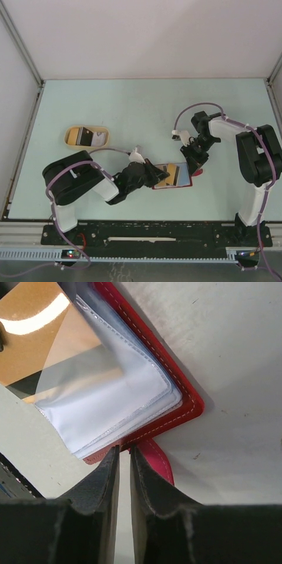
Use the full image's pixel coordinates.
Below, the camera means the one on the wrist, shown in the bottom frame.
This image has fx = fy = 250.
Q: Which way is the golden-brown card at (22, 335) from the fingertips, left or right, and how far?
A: Left 4.7 cm
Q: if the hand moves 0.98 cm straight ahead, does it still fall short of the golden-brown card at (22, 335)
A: Yes
